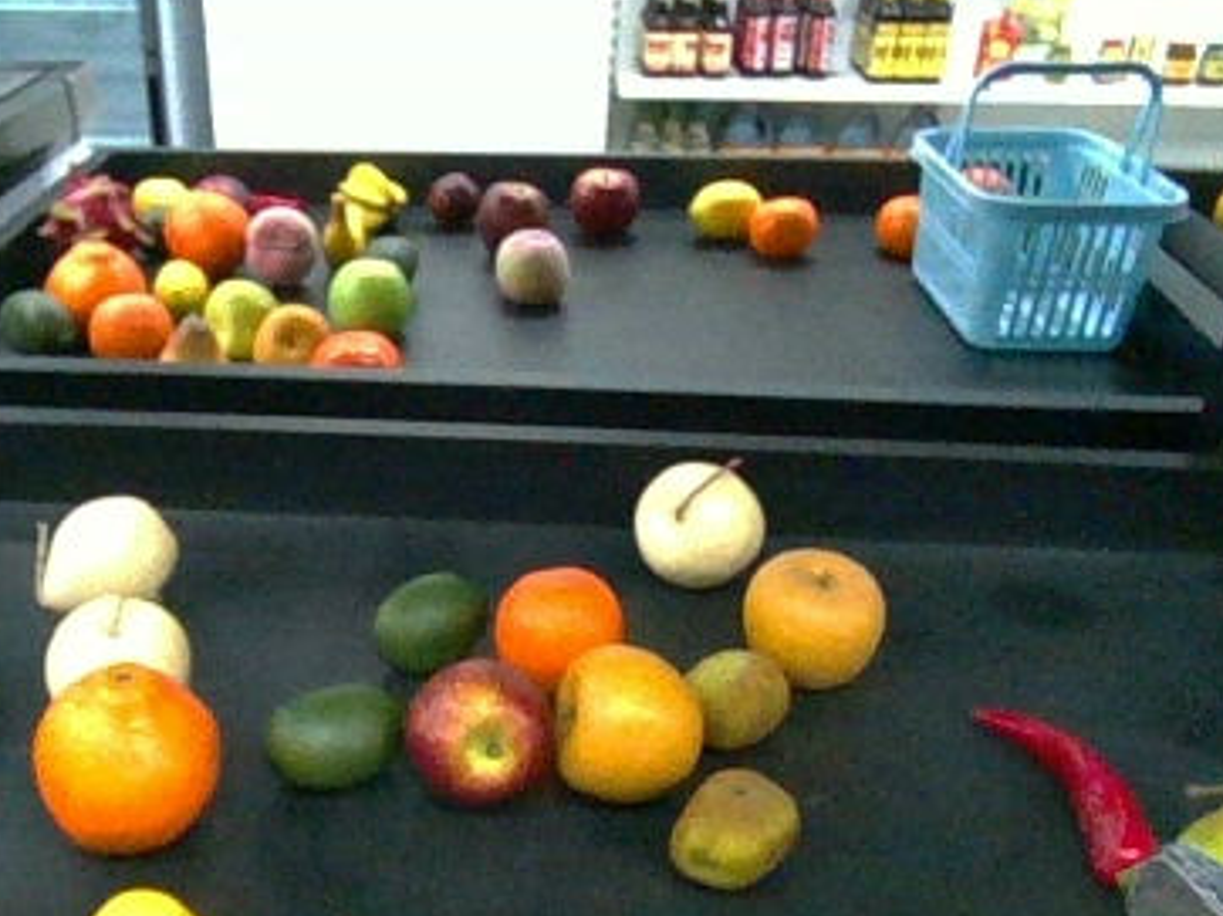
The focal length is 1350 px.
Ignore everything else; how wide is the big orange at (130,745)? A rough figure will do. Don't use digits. ninety-seven millimetres
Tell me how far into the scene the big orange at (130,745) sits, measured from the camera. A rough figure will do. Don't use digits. six hundred ninety-seven millimetres
